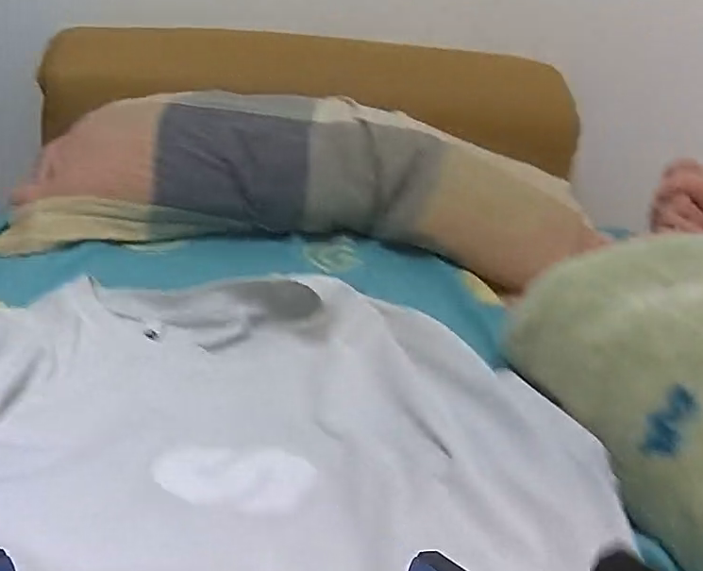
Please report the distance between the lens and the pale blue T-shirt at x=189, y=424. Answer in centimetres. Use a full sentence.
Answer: Relative to the camera, the pale blue T-shirt at x=189, y=424 sits at a depth of 46.0 centimetres.
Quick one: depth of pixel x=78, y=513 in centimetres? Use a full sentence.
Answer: The depth of pixel x=78, y=513 is 36.7 centimetres.
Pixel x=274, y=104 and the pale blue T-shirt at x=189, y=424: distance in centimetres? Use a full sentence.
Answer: The real-world distance between pixel x=274, y=104 and the pale blue T-shirt at x=189, y=424 is approximately 49.5 centimetres.
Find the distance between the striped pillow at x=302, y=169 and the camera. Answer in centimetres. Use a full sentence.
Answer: The distance from the camera to the striped pillow at x=302, y=169 is 76.4 centimetres.
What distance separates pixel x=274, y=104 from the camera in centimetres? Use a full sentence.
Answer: The depth at pixel x=274, y=104 is 84.1 centimetres.
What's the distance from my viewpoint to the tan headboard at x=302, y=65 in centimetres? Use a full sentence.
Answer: The picture puts the tan headboard at x=302, y=65 at a depth of 103.8 centimetres.
